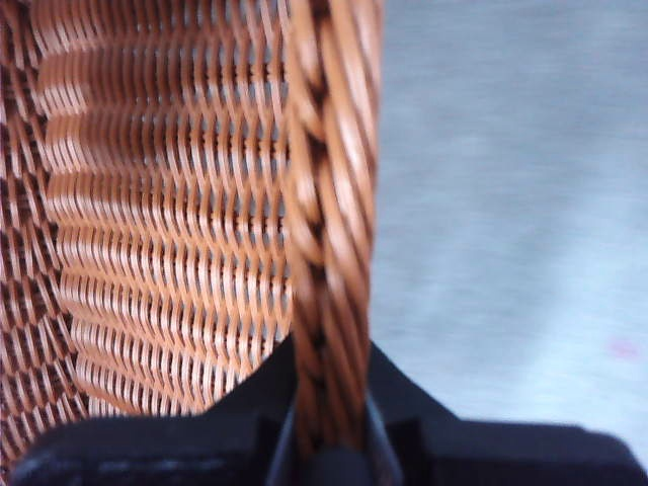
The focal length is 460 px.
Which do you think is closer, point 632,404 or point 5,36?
point 5,36

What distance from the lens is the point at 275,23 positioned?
154 millimetres

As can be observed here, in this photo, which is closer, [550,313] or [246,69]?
[246,69]

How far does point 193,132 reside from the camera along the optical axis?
17.6 cm

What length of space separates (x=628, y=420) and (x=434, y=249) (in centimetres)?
13.4

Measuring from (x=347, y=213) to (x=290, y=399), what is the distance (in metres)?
0.037

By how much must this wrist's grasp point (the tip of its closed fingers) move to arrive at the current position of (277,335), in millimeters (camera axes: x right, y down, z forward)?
(-21, 6, 49)

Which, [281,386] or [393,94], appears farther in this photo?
[393,94]

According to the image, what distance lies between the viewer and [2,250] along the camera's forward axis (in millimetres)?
211

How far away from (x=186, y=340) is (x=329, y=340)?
0.127 meters

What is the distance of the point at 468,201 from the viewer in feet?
0.751

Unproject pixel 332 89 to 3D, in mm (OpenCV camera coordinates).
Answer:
(0, -24, 73)

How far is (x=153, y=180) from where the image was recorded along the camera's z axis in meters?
0.187

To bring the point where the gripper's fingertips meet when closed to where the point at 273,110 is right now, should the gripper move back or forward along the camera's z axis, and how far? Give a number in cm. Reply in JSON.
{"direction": "forward", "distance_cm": 3.6}

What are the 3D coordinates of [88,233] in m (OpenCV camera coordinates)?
(-0.110, -0.004, 0.208)

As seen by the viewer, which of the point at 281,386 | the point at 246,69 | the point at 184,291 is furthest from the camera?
the point at 184,291

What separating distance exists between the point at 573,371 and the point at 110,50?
0.869 feet

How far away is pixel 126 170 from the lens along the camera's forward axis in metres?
0.193

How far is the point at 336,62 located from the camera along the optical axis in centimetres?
7.2

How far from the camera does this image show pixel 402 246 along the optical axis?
9.46 inches

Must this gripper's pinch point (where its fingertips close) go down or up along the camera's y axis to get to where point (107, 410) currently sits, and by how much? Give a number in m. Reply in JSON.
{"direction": "down", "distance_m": 0.051}

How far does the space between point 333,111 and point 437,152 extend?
0.534 feet

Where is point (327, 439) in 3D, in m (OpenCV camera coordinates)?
(-0.001, 0.037, 0.085)

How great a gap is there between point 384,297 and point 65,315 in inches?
6.40

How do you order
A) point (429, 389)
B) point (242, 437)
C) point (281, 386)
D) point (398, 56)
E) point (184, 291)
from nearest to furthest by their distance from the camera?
1. point (242, 437)
2. point (281, 386)
3. point (184, 291)
4. point (398, 56)
5. point (429, 389)

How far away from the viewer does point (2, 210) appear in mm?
209

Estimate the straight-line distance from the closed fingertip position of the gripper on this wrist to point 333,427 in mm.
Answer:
37
